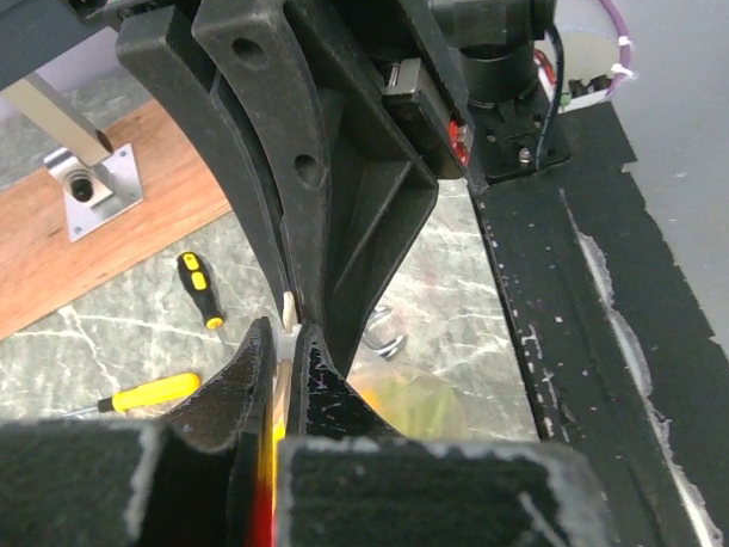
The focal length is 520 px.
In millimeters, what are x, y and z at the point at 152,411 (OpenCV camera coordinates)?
(-189, 122, 440)

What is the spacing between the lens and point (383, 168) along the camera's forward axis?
164 mm

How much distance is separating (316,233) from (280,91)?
0.133ft

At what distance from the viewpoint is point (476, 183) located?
0.453 meters

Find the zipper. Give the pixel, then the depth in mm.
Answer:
(289,309), 154 mm

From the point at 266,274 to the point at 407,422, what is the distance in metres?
0.246

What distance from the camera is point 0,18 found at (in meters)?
0.237

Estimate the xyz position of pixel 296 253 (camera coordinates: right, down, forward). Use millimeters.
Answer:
(-20, -6, 148)

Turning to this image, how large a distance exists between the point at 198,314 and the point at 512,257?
0.282m

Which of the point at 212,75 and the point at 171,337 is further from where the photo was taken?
the point at 171,337

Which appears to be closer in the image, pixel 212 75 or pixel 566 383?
pixel 212 75

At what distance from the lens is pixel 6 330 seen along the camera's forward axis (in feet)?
1.732

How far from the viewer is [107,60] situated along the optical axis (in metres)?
0.683

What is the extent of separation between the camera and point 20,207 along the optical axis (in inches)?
23.66

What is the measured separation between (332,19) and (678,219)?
1.183 ft

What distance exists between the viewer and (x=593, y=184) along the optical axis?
16.65 inches

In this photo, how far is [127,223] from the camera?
536 mm

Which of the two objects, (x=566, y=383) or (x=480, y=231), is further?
(x=480, y=231)
